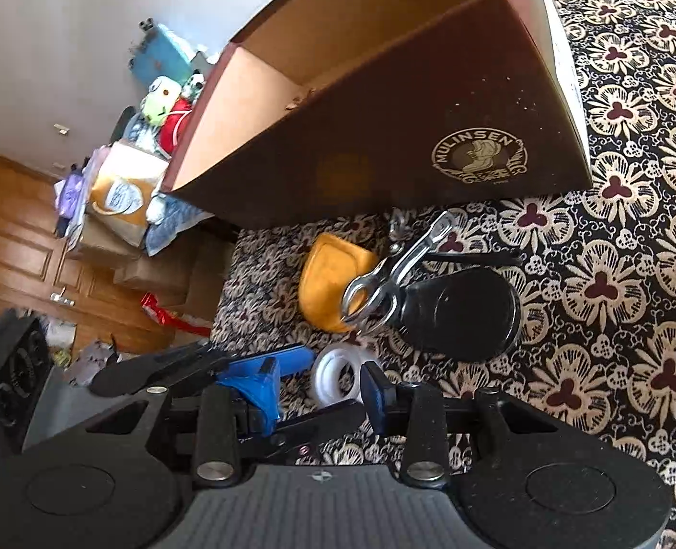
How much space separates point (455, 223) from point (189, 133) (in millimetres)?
268

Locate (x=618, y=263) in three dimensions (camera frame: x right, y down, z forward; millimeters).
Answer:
(125, -5, 123)

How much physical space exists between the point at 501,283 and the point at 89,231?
1146mm

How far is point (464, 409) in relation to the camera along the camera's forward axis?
0.275 ft

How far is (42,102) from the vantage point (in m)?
0.97

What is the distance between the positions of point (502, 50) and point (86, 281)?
255.1 cm

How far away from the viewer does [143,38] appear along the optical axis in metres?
0.69

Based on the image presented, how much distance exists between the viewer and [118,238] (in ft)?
3.23

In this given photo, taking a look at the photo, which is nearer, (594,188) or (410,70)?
(410,70)

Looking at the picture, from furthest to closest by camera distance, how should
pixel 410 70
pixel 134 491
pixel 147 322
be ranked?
pixel 147 322, pixel 410 70, pixel 134 491

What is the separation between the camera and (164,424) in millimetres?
72

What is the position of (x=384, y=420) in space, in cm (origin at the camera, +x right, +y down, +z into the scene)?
(1.3, 3.9, 9.1)

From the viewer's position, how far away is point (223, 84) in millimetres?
336

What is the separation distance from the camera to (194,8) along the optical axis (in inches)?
24.22

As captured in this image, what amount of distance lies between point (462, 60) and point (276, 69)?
322 mm

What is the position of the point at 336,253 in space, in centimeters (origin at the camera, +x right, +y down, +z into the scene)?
(-0.1, -1.3, 22.5)

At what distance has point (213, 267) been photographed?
1.26 m

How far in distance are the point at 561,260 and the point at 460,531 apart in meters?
0.14

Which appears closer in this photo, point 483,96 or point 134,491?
point 134,491

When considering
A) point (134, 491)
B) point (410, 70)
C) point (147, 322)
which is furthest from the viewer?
point (147, 322)

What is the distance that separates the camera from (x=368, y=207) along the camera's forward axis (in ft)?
0.73

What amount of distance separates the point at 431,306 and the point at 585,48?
197 millimetres

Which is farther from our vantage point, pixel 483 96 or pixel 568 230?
pixel 568 230
